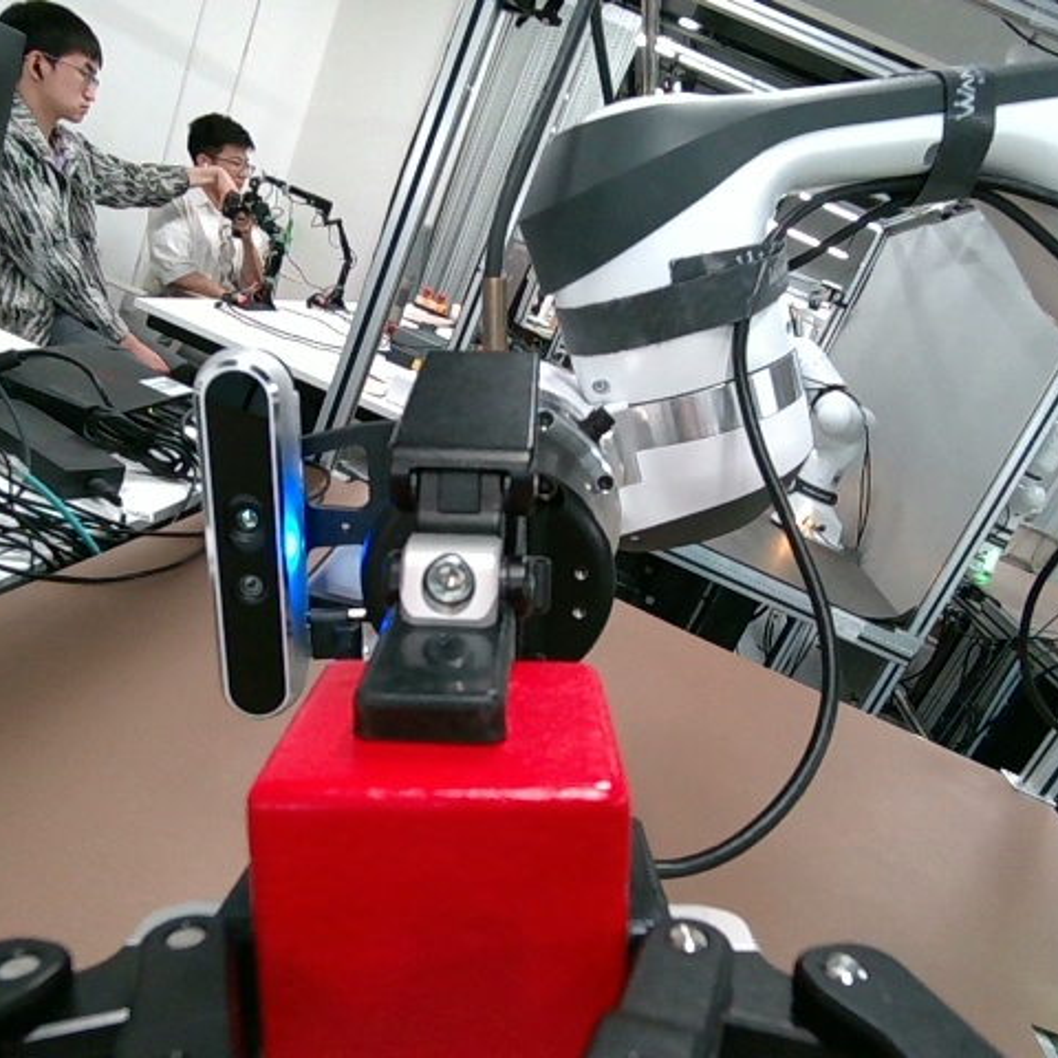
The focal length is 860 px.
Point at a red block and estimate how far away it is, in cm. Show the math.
Pixel: (439, 887)
Edges: (252, 859), (627, 859)
Apparent size = 627 − 252 = 375 px
Physical size ≈ 4.7 cm
Depth = focal length × physical size ÷ apparent size = 860 × 4.7 ÷ 375 = 10.8 cm
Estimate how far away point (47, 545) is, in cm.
79.8
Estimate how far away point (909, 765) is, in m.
1.172
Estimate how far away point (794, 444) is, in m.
0.376
